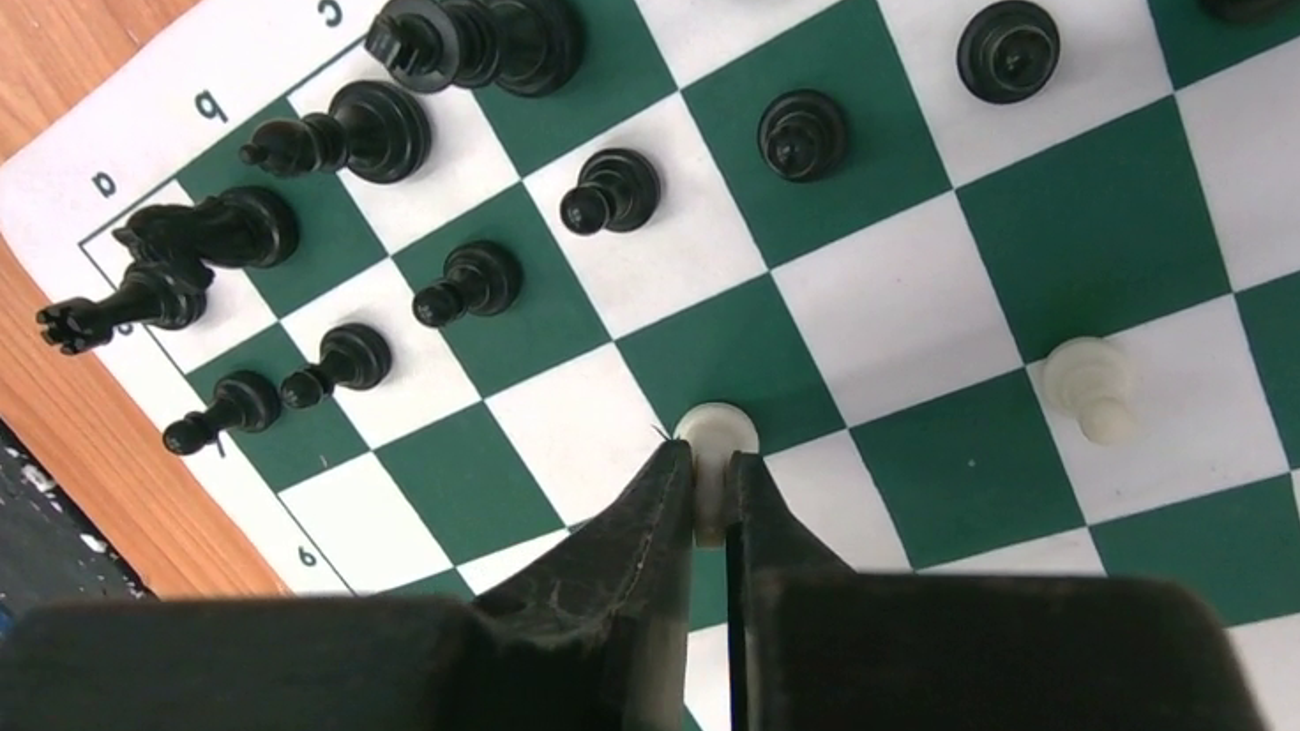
> Width across the white pawn at pixel (1083, 371), please.
Approximately 0.019 metres
> Give me the range from the camera to the white pawn at pixel (1083, 371).
Approximately 0.138 metres
> How far is the board at pixel (1219, 209) from me, looking through this camera?
Approximately 0.127 metres
